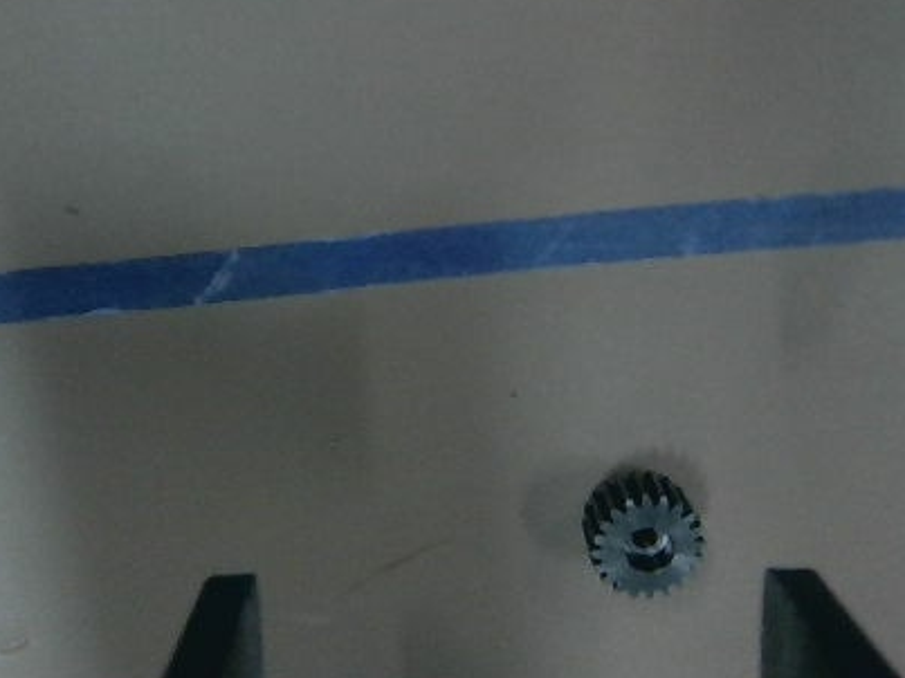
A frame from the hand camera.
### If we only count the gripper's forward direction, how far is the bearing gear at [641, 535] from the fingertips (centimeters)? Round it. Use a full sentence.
Ignoring sideways offset, the bearing gear at [641, 535] is ahead of the fingertips along the approach axis by 4 centimeters.

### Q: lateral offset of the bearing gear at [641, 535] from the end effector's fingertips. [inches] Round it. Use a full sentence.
To line the gripper up with the bearing gear at [641, 535], it needs to move 1 inch right.

